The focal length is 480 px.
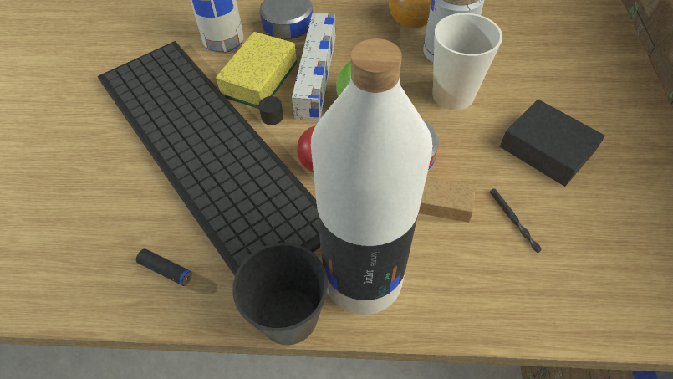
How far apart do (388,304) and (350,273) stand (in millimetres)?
98

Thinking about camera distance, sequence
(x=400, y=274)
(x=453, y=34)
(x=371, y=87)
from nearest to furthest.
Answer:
(x=371, y=87)
(x=400, y=274)
(x=453, y=34)

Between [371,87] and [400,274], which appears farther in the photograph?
[400,274]

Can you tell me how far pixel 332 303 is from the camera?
52.7cm

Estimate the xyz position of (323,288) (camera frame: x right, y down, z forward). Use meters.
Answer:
(-0.012, 0.092, 0.451)

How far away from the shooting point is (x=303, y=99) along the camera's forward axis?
647 millimetres

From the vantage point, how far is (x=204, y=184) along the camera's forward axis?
601 millimetres

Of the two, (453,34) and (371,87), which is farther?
(453,34)

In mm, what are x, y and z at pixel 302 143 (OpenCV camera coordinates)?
(-42, -56, 594)

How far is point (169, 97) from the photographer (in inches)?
27.30

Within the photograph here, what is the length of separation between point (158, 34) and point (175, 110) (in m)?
0.197

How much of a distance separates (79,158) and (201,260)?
245mm

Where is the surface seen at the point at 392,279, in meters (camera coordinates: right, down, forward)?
(0.053, 0.085, 0.462)

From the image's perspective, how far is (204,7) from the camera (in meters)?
0.698

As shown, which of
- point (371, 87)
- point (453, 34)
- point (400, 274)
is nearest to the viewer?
point (371, 87)

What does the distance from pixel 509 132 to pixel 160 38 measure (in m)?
0.564

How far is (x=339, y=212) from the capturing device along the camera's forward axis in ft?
1.195

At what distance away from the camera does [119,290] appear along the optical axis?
0.540 meters

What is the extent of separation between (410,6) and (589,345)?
51.7 centimetres

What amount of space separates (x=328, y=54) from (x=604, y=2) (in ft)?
1.593

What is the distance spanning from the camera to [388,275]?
0.449m

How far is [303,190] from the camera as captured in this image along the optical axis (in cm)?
59.6
